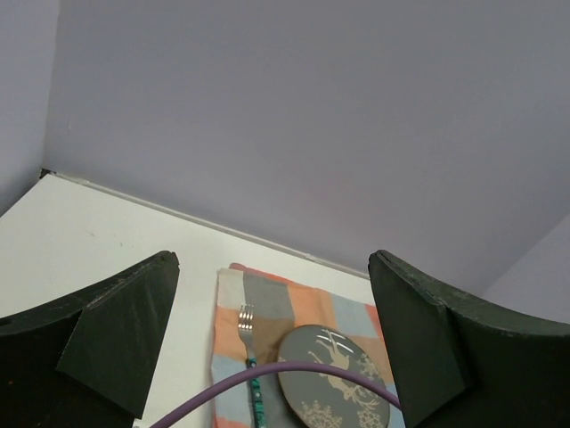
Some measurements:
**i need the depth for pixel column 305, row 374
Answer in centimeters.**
Roughly 56.7 centimeters

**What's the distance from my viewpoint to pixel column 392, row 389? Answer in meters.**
Roughly 0.628 meters

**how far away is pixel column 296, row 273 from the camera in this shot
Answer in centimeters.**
Roughly 79.3 centimeters

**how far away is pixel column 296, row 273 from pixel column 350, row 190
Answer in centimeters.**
Roughly 22.5 centimeters

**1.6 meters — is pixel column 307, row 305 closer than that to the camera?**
Yep

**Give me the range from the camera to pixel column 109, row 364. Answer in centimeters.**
Roughly 9.4 centimeters

